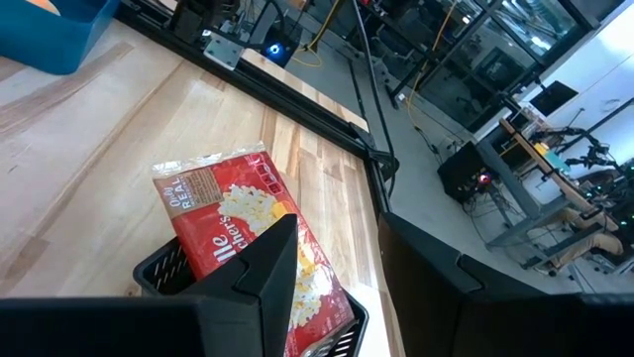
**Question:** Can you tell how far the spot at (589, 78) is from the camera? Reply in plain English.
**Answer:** Approximately 3.637 m.

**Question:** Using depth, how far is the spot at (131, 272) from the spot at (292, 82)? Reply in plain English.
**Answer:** They're about 0.508 m apart.

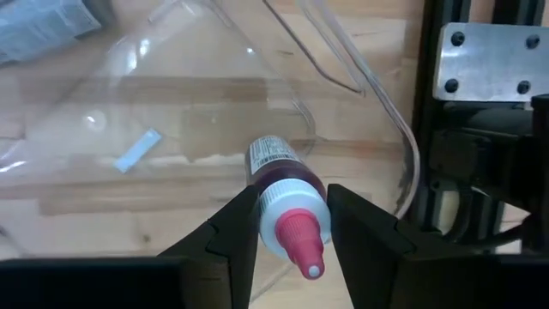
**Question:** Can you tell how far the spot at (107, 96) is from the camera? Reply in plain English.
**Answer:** Approximately 0.195 m.

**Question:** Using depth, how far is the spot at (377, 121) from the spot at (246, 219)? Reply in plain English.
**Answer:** They're about 0.175 m apart.

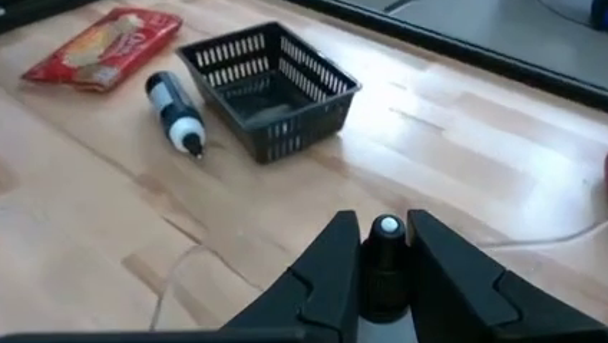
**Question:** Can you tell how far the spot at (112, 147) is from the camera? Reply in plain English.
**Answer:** Approximately 0.431 m.

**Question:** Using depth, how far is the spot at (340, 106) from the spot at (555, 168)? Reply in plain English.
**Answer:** They're about 0.197 m apart.

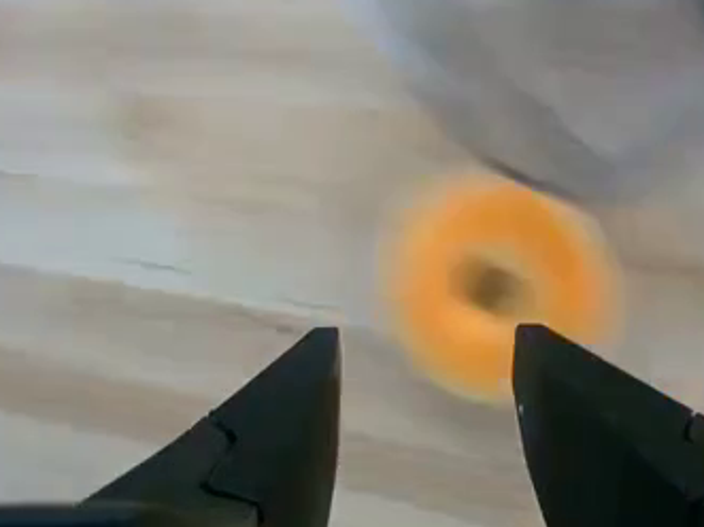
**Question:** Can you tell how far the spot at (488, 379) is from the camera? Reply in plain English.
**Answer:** Approximately 0.247 m.

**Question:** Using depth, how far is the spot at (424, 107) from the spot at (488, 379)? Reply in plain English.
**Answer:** They're about 0.110 m apart.

